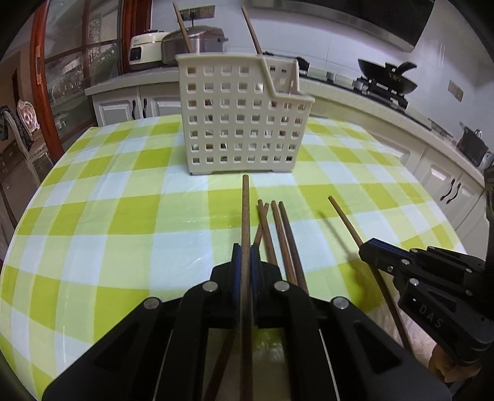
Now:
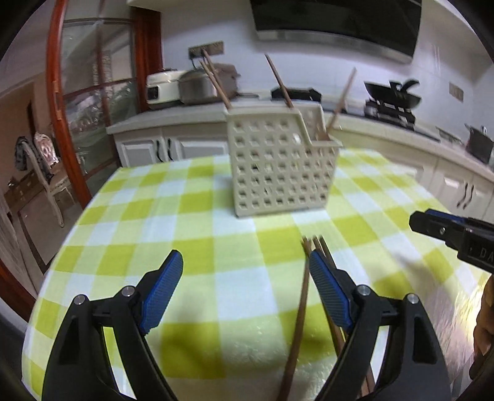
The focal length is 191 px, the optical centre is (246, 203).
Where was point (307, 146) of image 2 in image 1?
[270, 98]
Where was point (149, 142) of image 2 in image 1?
[126, 102]
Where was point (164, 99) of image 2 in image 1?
[146, 59]
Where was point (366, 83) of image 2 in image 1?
[359, 60]
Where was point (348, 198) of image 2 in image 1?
[321, 166]
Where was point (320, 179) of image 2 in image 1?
[286, 137]
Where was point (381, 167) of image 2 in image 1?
[364, 141]
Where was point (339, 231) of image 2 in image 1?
[304, 198]
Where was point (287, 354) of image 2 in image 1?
[221, 338]
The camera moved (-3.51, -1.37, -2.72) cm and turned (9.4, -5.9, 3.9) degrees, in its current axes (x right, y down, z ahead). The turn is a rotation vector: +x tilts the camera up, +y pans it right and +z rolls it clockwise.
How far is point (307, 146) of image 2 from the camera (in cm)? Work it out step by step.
Same point in image 1: (270, 98)
Lens distortion: too large to triangulate
Depth ≈ 21.7 cm
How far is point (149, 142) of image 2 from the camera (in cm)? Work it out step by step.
Same point in image 1: (126, 102)
Lens distortion: too large to triangulate
Depth ≈ 76.9 cm
